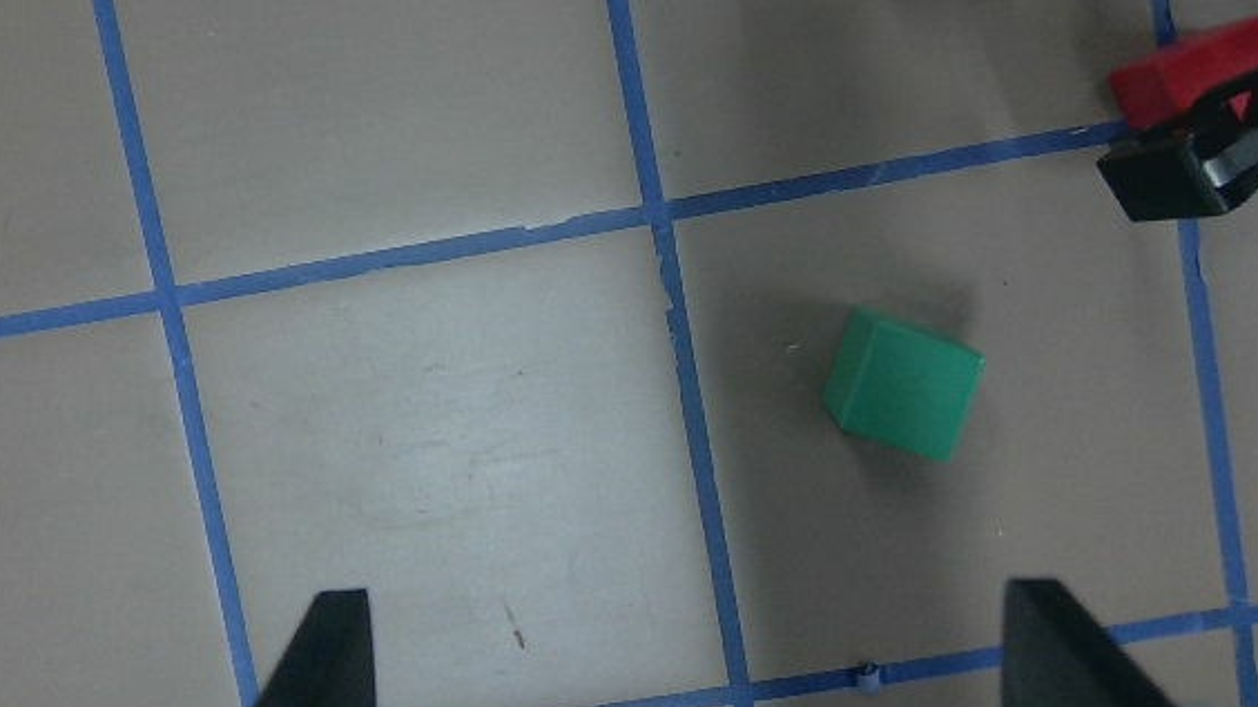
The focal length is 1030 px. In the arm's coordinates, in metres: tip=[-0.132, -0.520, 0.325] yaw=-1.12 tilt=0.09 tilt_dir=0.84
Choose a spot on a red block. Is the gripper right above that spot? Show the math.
Red block: at (1156, 88)
Where the gripper would land: (654, 334)
Error right in the image ≈ 0.210 m
Error up in the image ≈ 0.106 m
Image right, in the arm's axes = (cos(yaw), sin(yaw)) = (cos(-1.12), sin(-1.12)) = (0.436, -0.900)
Image up, in the arm's axes = (-sin(yaw), cos(yaw)) = (0.900, 0.436)
Move = error right × image right + error up × image up = 0.210 × (0.436, -0.900) + 0.106 × (0.900, 0.436) = (0.187, -0.143) m
Target = tip + move = (-0.132, -0.520) + (0.187, -0.143) = (0.055, -0.663) m
Distance to move = √(0.187² + (-0.143)²) = 0.235 m
Lined up (within 0.02 m)? 0.235 ≥ 0.02, so no
